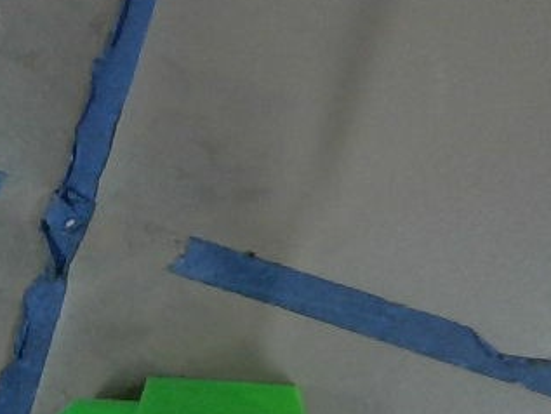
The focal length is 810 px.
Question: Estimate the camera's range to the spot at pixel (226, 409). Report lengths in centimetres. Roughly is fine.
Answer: 18 centimeters

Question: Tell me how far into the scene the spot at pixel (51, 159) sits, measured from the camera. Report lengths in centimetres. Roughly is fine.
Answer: 19 centimeters

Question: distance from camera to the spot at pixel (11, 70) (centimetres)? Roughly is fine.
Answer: 18 centimeters

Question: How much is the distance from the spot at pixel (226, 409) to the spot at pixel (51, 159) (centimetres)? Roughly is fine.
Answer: 7 centimeters

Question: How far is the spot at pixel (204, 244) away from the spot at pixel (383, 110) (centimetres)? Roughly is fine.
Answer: 5 centimeters

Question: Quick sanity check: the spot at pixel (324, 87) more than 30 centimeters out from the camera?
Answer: No

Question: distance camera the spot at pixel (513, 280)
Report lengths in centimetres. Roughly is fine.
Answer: 20 centimeters

